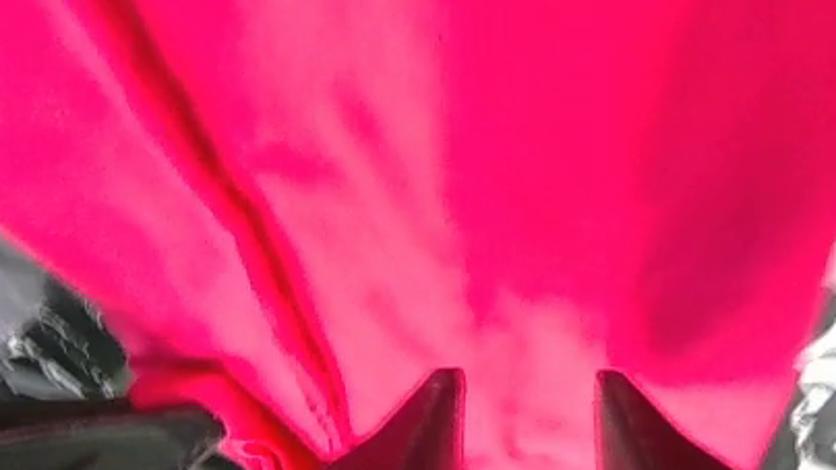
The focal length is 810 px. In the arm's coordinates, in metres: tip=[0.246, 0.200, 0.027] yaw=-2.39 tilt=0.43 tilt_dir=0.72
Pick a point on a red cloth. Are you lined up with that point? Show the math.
Red cloth: pixel (373, 81)
Going straight down, the gripper lands at: (555, 333)
Offset right in the picture ~ -0.032 m
Offset up in the picture ~ 0.049 m
Picture right, in the arm's axes = (cos(yaw), sin(yaw)) = (cos(-2.39), sin(-2.39)) = (-0.731, -0.683)
Picture up, in the arm's axes = (-sin(yaw), cos(yaw)) = (0.683, -0.731)
Move = offset right * picture right + offset up * picture up = -0.032 * (-0.731, -0.683) + 0.049 * (0.683, -0.731) = (0.057, -0.014) m
Goal = tip + move = (0.246, 0.200) + (0.057, -0.014) = (0.303, 0.186) m
Distance to move = sqrt(0.057**2 + (-0.014)**2) = 0.059 m
Lined up (within 0.02 m)? 0.059 >= 0.02, so no
